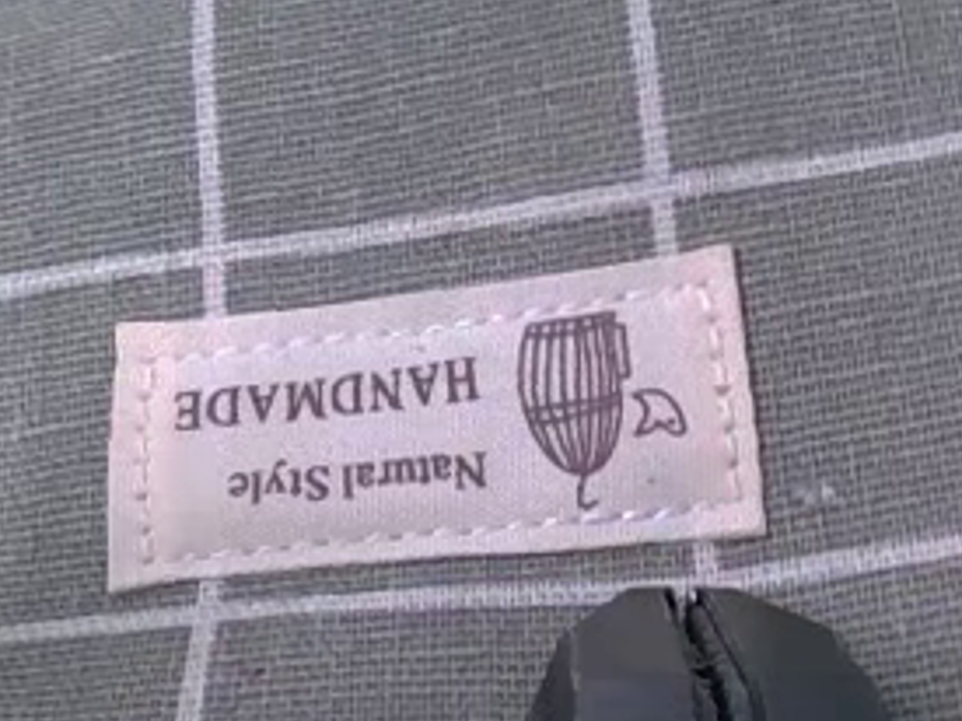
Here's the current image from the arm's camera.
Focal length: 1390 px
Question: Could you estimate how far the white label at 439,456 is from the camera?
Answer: It's 10.9 cm away.

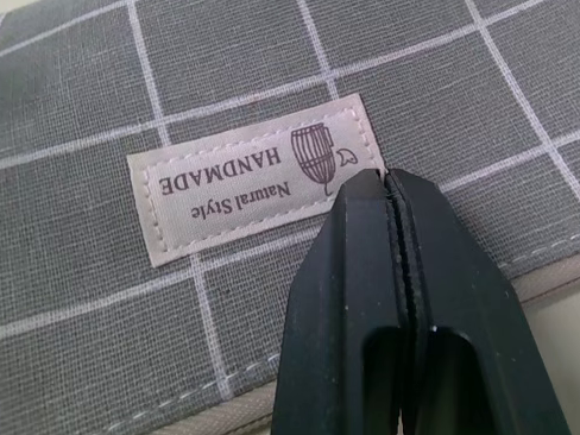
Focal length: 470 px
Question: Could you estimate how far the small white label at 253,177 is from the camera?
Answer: It's 10.5 cm away.

